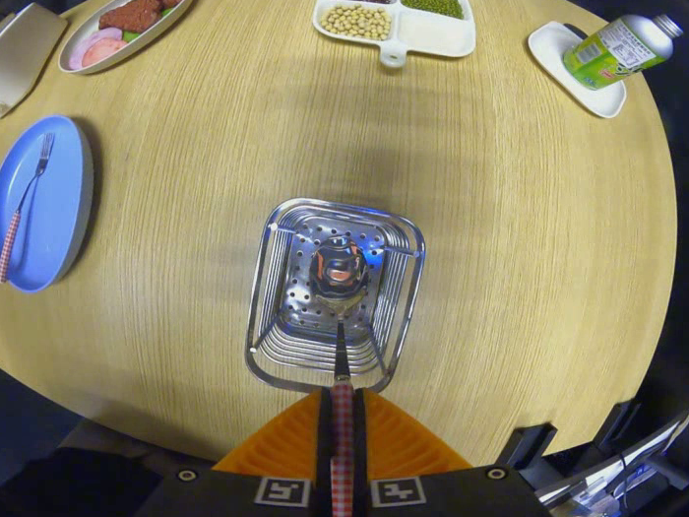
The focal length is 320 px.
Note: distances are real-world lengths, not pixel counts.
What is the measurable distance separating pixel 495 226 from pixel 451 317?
95 millimetres

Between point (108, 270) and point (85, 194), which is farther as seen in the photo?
point (108, 270)

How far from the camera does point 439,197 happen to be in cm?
24.5

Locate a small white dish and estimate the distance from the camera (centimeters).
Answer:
(573,79), 22.0 centimeters

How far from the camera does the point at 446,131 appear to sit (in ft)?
0.78

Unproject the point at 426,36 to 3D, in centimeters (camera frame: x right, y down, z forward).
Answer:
(7.5, -23.2, 22.0)

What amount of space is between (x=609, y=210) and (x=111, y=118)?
1.707 ft

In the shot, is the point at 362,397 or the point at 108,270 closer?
the point at 362,397

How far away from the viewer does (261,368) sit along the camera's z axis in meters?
0.25

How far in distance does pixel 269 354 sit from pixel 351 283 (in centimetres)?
9.8

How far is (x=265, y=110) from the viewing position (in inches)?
9.42

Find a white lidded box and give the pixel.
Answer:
[6,59]

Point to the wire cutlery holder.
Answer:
[336, 293]

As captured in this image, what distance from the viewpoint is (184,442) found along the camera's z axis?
0.26m

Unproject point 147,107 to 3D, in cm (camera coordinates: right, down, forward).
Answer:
(-19.1, -16.8, 23.7)

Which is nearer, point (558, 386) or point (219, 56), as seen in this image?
point (219, 56)

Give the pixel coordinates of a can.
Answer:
(618, 49)

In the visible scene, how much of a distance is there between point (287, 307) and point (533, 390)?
26.5cm

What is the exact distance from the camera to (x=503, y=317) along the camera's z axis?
0.26 meters

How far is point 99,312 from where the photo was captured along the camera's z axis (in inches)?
9.85

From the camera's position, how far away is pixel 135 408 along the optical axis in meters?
0.26

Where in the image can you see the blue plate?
(63, 191)

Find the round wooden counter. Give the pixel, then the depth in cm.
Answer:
(514, 222), 24.6 cm
